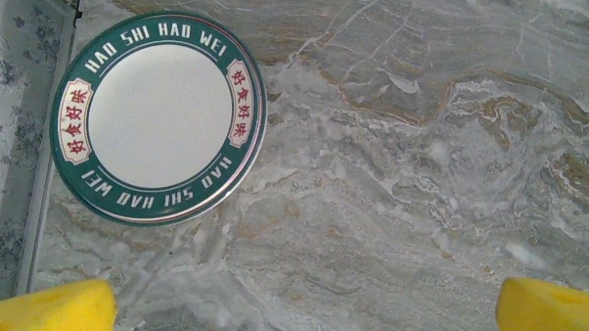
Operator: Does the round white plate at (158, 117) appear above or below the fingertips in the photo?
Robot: In the photo, the round white plate at (158, 117) is above the fingertips.
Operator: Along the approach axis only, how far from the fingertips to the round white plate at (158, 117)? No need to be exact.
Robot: Still 10 inches.
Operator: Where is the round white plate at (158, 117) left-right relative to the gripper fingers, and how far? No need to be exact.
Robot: Just about 5 inches to the left.
